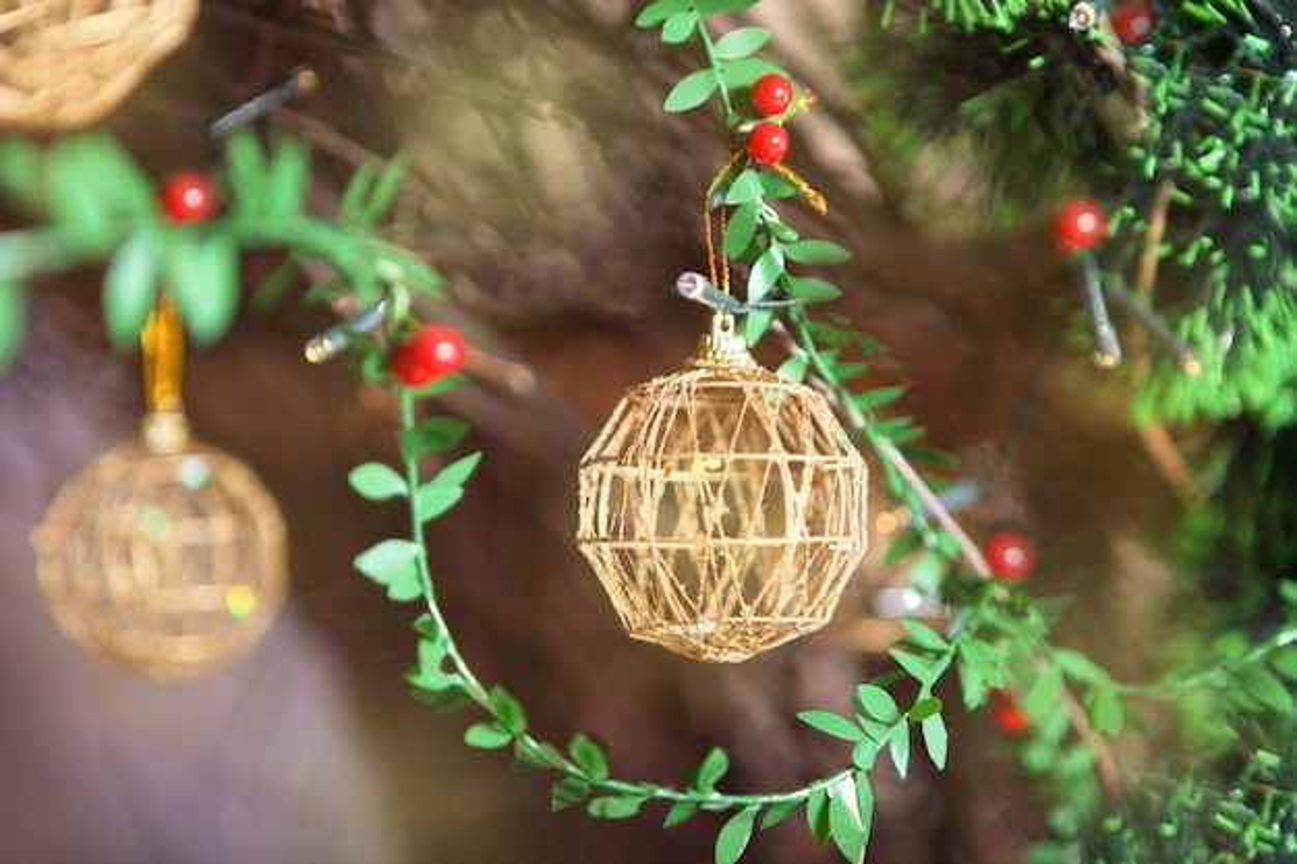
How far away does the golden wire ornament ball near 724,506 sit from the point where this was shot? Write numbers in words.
Forty-five centimetres

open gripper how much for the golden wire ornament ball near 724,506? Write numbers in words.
Six centimetres

